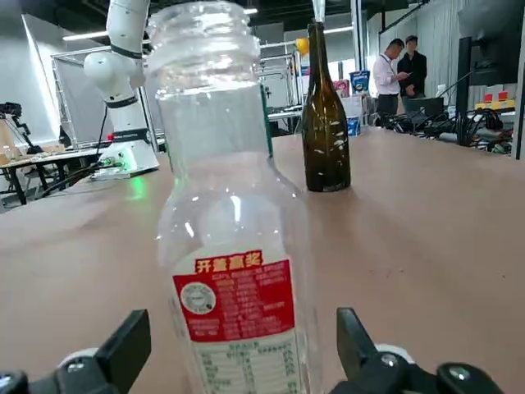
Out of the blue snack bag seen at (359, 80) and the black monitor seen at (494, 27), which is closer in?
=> Comparing the blue snack bag seen at (359, 80) with the black monitor seen at (494, 27), the nearer to the camera is the black monitor.
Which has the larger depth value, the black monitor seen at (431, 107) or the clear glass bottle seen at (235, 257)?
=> Of the black monitor seen at (431, 107) and the clear glass bottle seen at (235, 257), the one with the larger depth is the black monitor.
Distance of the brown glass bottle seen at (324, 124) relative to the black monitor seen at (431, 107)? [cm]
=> As the crow flies, the black monitor seen at (431, 107) to the brown glass bottle seen at (324, 124) is 106.3 cm.
